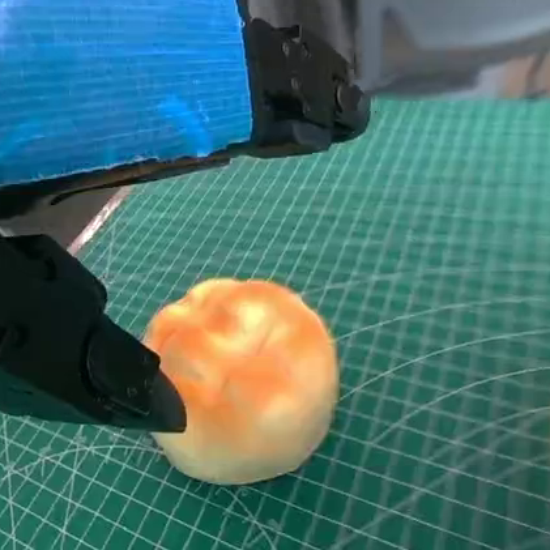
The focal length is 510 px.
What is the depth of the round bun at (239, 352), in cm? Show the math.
Actual size ~ 7.0 cm
Edges: (232, 279), (254, 481)
Apparent size = sqrt((254 - 232)**2 + (481 - 279)**2) = 203 px
Distance from the camera = focal length * actual size / apparent size = 510 * 7.0 / 203 = 17.6 cm
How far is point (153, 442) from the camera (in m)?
0.207
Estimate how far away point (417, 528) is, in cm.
16.3
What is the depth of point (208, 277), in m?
0.267
